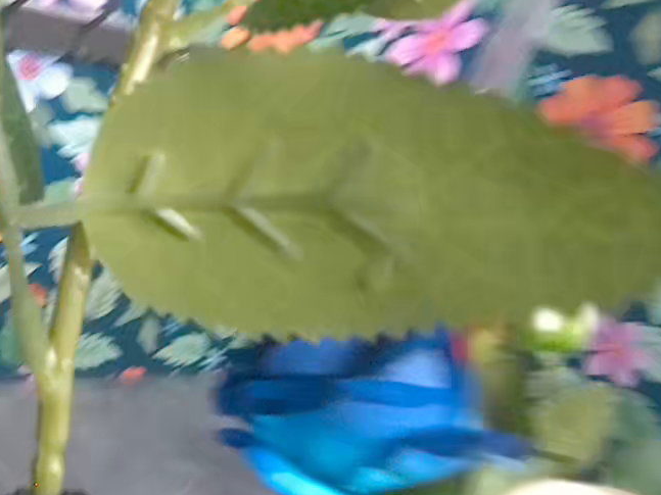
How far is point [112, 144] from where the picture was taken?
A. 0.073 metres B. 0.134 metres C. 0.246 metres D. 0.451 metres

A.

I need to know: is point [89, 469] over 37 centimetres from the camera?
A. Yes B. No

A.

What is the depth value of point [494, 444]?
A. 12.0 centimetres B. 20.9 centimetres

B.

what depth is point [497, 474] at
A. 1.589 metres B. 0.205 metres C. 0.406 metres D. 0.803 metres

B.

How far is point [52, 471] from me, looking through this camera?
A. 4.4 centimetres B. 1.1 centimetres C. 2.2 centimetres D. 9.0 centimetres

D.

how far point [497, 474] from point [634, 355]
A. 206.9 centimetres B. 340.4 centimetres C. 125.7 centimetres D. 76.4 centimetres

D.

